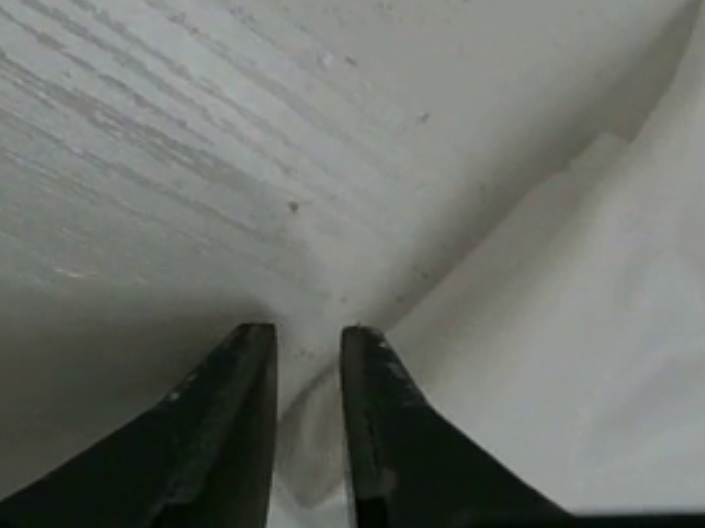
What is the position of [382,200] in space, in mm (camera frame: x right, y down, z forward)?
(5, -10, 162)

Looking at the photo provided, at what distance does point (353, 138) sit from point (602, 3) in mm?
62

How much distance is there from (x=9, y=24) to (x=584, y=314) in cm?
12.5

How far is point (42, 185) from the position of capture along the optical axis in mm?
125

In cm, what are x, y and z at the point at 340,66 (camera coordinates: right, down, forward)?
(-0.2, -3.0, 15.1)

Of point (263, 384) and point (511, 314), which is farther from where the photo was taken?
point (511, 314)

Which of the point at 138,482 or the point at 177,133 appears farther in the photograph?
the point at 177,133

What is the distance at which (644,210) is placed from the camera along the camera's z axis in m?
0.205

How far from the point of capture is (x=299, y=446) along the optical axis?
163 mm

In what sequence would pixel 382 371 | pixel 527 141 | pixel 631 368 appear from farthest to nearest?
pixel 631 368 > pixel 527 141 > pixel 382 371

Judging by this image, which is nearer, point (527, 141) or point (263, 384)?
point (263, 384)

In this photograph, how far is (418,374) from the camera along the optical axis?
0.572 feet

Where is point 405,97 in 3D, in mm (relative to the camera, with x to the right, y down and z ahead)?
(8, -27, 160)

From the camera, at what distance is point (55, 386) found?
13.3cm

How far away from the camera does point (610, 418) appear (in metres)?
0.214

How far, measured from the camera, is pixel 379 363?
0.122m

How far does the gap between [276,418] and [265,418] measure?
0.061 ft

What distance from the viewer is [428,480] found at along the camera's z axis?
8.7 cm

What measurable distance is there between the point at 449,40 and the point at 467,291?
0.145ft

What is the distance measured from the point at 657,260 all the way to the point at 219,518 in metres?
0.141

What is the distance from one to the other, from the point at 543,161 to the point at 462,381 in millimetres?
43

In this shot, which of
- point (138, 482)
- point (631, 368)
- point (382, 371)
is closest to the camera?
point (138, 482)

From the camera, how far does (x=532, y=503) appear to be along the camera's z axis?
0.081 metres
